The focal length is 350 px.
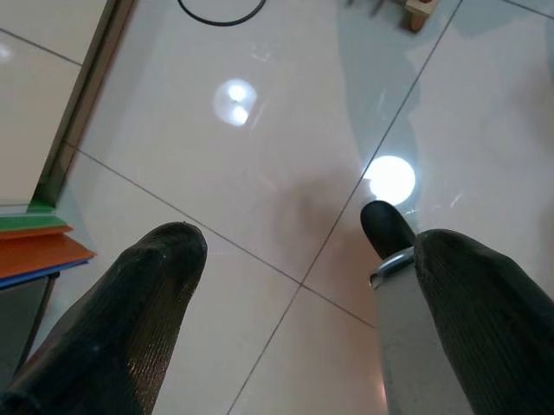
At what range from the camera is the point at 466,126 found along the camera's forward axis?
59.1cm

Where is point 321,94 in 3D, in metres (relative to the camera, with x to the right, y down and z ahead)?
(0.077, -0.213, 0.637)

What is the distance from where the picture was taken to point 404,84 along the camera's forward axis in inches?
23.85

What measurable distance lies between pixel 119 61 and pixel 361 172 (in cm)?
53.5

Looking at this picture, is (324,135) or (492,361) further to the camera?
(324,135)

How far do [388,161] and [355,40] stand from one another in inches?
8.74

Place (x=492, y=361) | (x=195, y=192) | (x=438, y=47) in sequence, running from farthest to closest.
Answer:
1. (x=195, y=192)
2. (x=438, y=47)
3. (x=492, y=361)

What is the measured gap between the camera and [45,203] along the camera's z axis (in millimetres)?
780

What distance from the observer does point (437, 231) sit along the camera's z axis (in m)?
0.096

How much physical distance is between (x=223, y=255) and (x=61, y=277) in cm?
40.0

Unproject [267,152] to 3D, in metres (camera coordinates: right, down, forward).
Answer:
(-0.022, -0.111, 0.667)

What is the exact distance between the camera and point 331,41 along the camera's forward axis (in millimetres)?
622

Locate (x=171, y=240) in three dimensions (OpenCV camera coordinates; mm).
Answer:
(-24, 7, 78)

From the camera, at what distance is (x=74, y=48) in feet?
1.893

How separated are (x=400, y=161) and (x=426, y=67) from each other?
0.165 m

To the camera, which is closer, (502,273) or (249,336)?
(502,273)

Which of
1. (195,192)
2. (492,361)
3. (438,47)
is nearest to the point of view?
(492,361)

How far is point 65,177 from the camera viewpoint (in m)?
0.772

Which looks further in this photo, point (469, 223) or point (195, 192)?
point (195, 192)

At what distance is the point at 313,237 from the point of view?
26.25 inches

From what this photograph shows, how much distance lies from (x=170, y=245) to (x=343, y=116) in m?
0.602

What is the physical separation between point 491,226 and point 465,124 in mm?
179

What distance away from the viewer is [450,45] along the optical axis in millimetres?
583
